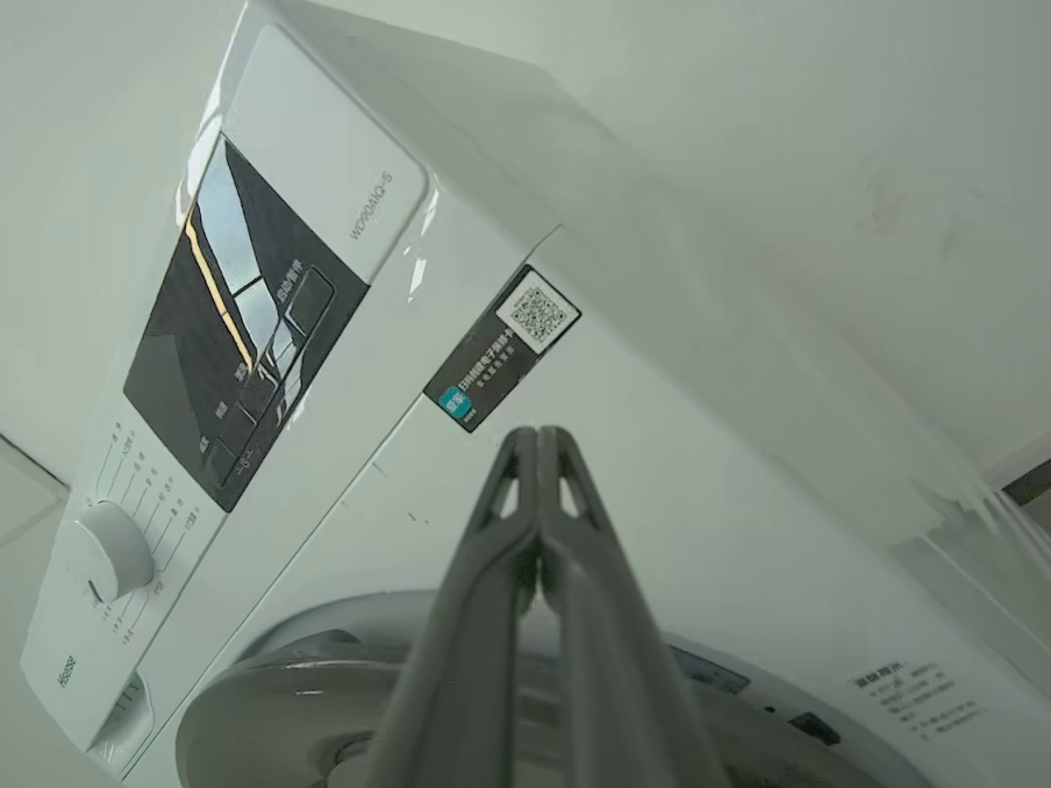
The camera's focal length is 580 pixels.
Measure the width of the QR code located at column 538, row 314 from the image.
Best guess: 2.1 centimeters.
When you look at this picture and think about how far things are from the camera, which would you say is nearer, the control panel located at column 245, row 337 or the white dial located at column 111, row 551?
Should be the control panel.
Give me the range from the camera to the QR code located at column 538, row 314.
I'd estimate 19.2 centimeters.
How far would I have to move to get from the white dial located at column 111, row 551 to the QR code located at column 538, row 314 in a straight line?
It's about 27.9 centimeters.
